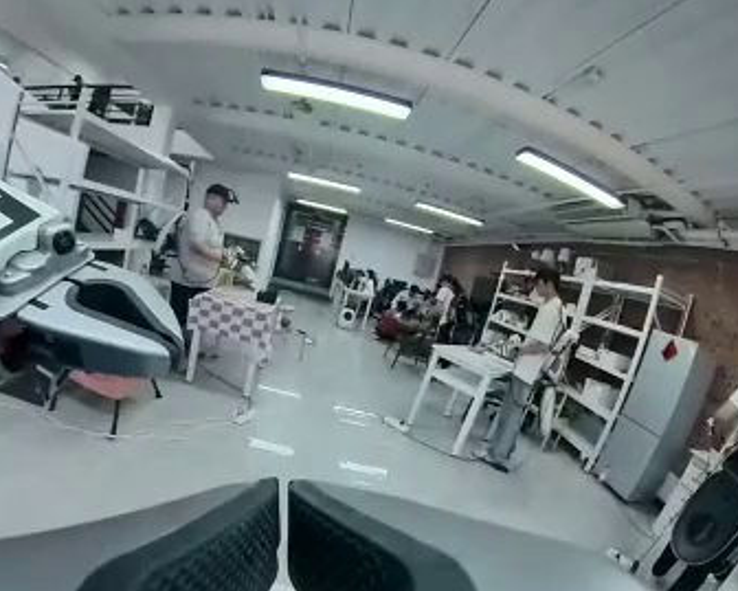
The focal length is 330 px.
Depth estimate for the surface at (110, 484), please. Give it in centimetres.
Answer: The distance from the camera to the surface at (110, 484) is 129.2 cm.
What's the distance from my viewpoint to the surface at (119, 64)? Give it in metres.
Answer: The estimated depth of the surface at (119, 64) from the camera is 2.594 m.
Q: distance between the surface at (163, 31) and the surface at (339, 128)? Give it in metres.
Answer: The surface at (163, 31) and the surface at (339, 128) are 2.762 m apart.
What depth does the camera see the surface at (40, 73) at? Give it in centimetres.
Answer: The surface at (40, 73) has a depth from the camera of 536.2 cm.
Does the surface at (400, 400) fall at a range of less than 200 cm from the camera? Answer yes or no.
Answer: No
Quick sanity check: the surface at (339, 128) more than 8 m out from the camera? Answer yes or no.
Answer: No
